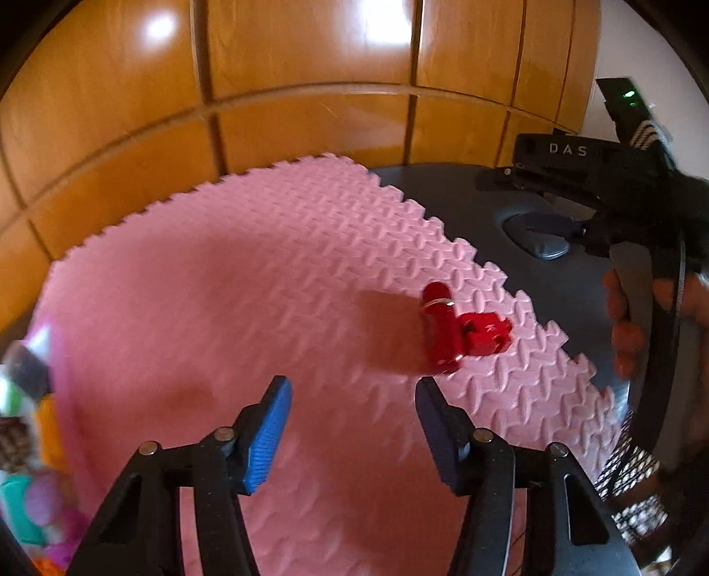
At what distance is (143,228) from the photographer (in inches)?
11.44

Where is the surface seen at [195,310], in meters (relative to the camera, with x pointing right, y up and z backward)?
(-0.136, -0.001, -0.208)

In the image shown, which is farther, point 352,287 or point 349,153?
point 349,153

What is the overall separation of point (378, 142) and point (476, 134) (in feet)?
1.027

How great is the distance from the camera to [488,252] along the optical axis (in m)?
0.320

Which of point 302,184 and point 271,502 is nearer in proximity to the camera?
point 271,502

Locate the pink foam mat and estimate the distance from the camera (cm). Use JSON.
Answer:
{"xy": [248, 284], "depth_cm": 22.8}

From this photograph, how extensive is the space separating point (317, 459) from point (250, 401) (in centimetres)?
5.8

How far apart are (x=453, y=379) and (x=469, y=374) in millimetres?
14

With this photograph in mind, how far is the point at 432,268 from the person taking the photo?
252mm

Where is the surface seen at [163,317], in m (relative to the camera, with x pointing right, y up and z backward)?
(-0.169, -0.007, -0.201)

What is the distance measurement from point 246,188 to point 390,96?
33.2 cm

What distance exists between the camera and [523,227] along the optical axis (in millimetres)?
376

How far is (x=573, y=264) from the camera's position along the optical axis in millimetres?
330

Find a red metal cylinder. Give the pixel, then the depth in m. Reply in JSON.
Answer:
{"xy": [439, 330], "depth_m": 0.178}

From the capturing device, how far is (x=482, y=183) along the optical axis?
0.164 m

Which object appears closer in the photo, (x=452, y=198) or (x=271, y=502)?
(x=271, y=502)

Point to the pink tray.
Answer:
(31, 426)

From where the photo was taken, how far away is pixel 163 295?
21.6 cm

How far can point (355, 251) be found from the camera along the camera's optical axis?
262mm
